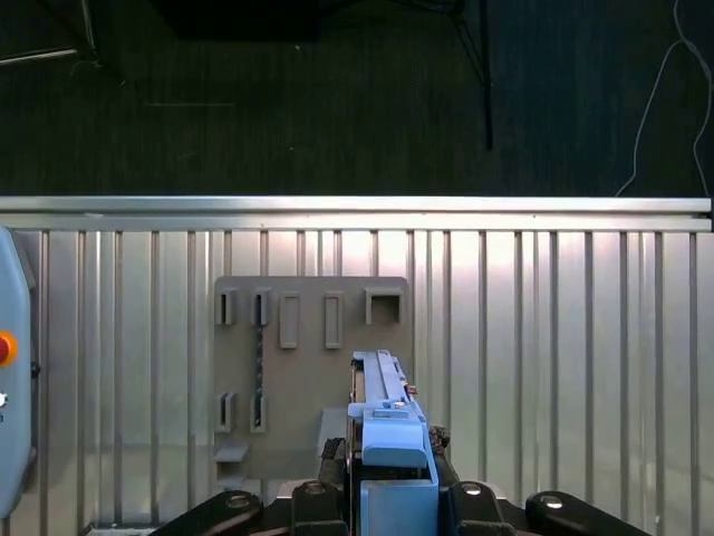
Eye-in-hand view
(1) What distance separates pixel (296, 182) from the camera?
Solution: Approx. 50.6 inches
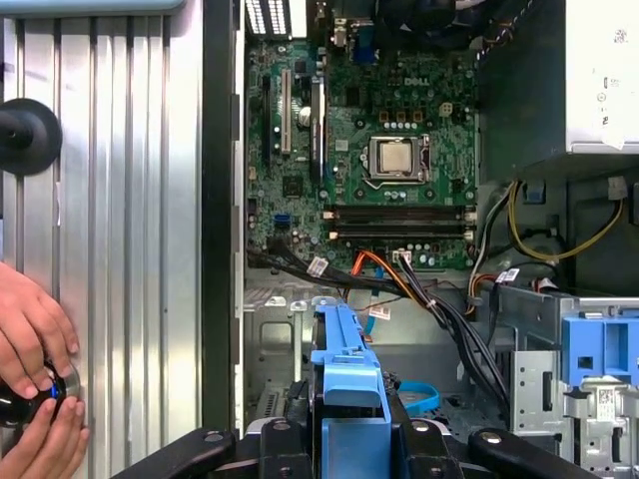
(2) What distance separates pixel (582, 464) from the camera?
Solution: Approx. 11.1 inches
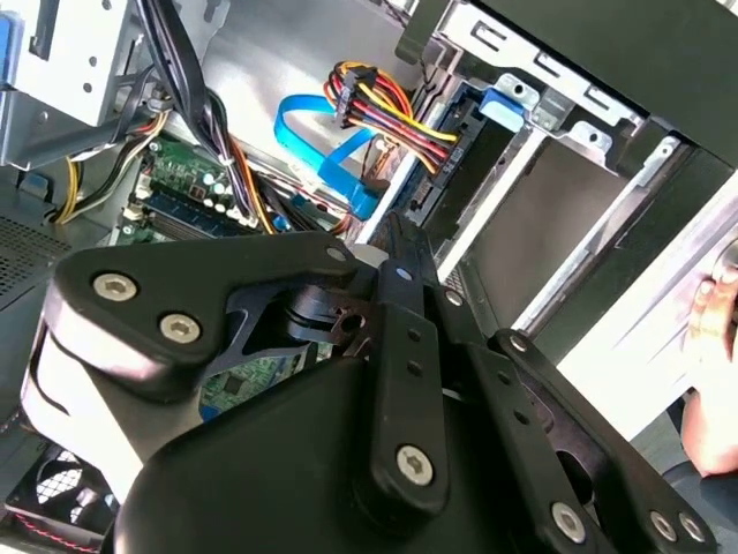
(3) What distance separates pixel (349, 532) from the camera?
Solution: Approx. 2.4 inches
